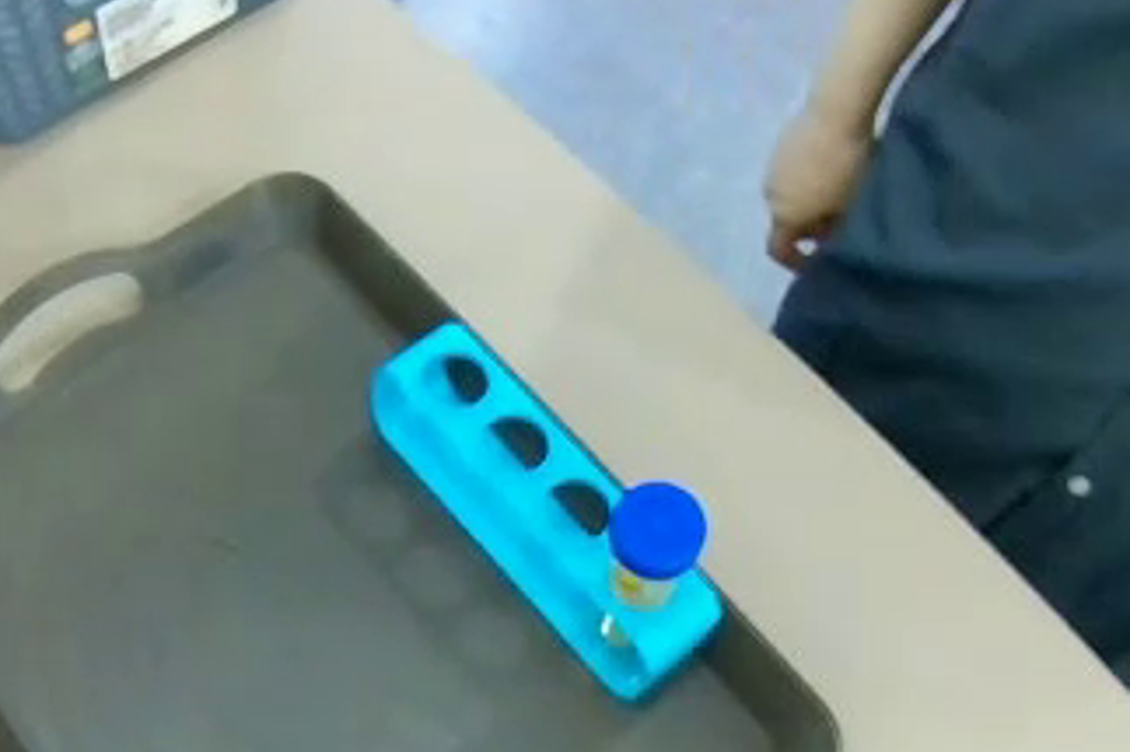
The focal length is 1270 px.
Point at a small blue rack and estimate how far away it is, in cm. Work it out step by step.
Position in the image: (463, 421)
Edge pixels: (399, 357), (680, 659)
Apparent size = sqrt((680 - 399)^2 + (659 - 357)^2) = 413 px
True size ≈ 17.0 cm
Depth = focal length * true size / apparent size = 1270 * 17.0 / 413 = 52.3 cm
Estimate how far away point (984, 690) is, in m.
0.531
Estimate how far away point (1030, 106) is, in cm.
52.5
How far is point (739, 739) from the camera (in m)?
0.521
